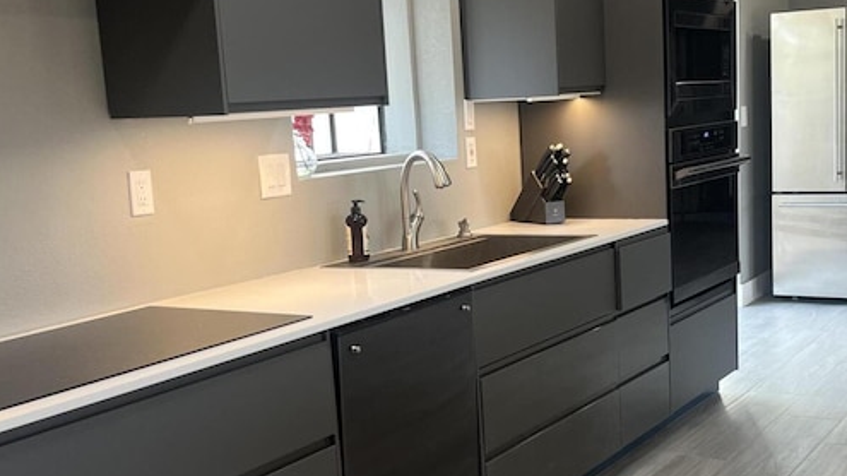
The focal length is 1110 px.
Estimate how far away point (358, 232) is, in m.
3.432
